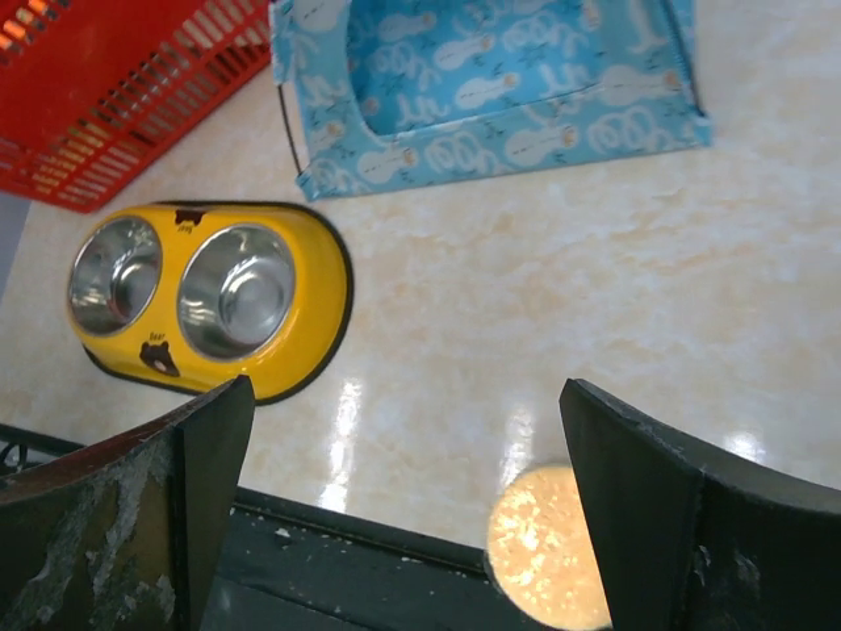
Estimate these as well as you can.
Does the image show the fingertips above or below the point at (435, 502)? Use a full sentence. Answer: In the image, the fingertips are above the point at (435, 502).
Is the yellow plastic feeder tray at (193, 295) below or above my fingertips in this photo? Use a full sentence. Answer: The yellow plastic feeder tray at (193, 295) appears above the fingertips in the photo.
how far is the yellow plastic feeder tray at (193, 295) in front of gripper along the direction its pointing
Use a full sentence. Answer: To be level with the yellow plastic feeder tray at (193, 295), the gripper must still advance 27.9 cm.
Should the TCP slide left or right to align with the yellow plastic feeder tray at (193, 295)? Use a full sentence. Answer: With respect to the fingers, the yellow plastic feeder tray at (193, 295) is located on the left.
